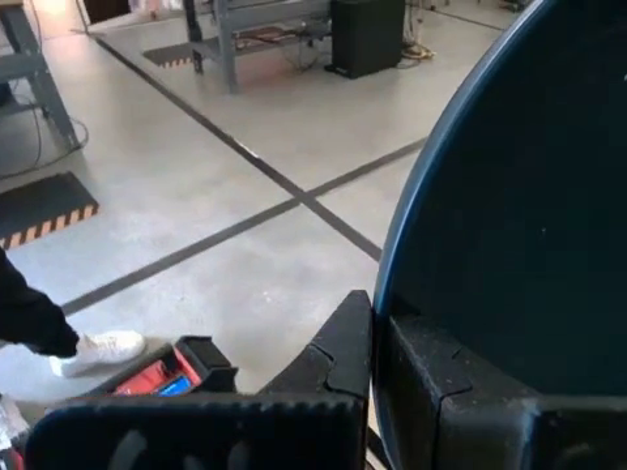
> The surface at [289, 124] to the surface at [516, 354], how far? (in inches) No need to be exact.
about 118 in
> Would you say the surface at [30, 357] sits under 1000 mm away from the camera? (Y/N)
N
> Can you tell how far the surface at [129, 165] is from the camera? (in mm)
about 2602 mm
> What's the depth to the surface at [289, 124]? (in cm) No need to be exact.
about 300 cm
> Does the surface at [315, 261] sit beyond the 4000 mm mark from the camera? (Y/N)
N
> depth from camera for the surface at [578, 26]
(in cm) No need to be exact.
about 10 cm
